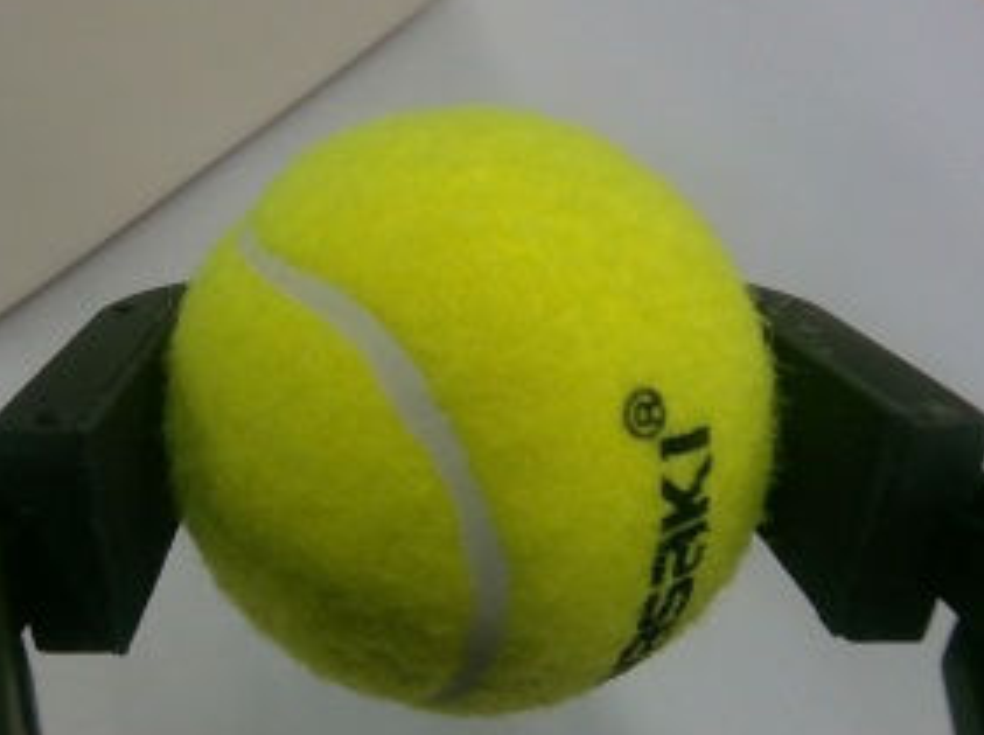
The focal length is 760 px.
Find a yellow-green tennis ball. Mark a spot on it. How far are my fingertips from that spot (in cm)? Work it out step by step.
Where the fingertips would meet: pixel (458, 393), depth ~ 11.2 cm
Yellow-green tennis ball: pixel (467, 393), depth ~ 6.7 cm
Ahead = object depth - fingertip depth = 6.7 - 11.2 = -4.5 cm
Right of the fingertips ~ -0.3 cm
Down from the fingertips ~ -0.3 cm
Total distance = sqrt(ahead**2 + right**2 + down**2) = sqrt((-4.5)**2 + (-0.3)**2 + (-0.3)**2) = 4.5 cm
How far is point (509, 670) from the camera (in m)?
0.074
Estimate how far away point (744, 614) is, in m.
0.207
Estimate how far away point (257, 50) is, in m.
0.225
